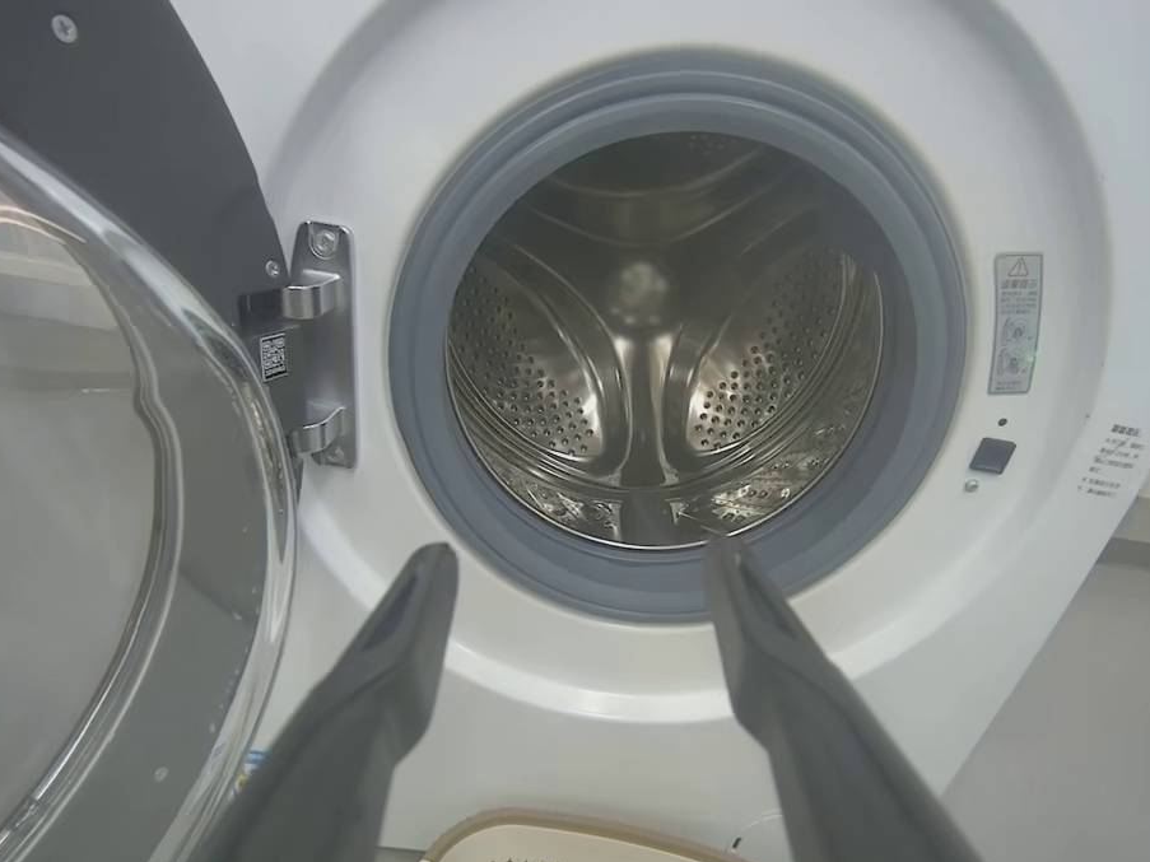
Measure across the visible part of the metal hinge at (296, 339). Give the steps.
Physical size ≈ 10.5 cm
Edge pixels: (294, 251), (299, 455)
Size in the image = √((299 - 294)² + (455 - 251)²) = 204 px
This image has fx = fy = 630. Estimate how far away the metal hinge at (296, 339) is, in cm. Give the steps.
Distance = focal length × physical size / size in the image = 630 × 10.5 / 204 = 32.4 cm
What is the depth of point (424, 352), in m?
0.343
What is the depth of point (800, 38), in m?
0.276
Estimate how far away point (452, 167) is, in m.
0.305
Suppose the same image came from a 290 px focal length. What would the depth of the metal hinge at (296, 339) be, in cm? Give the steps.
Distance = focal length × physical size / size in the image = 290 × 10.5 / 204 = 14.9 cm
